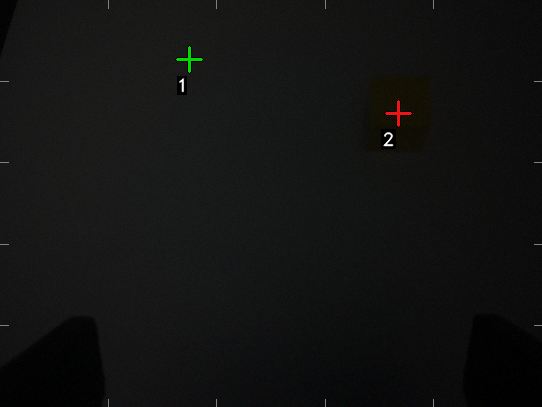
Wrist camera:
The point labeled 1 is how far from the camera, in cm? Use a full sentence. The point labeled 1 has a depth from the camera of 44.3 centimeters.
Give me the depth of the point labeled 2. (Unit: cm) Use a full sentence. The point labeled 2 is at a depth of 35.2 centimeters.
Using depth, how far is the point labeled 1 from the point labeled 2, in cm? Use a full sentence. The actual distance between the point labeled 1 and the point labeled 2 is close to 19.1 centimeters.
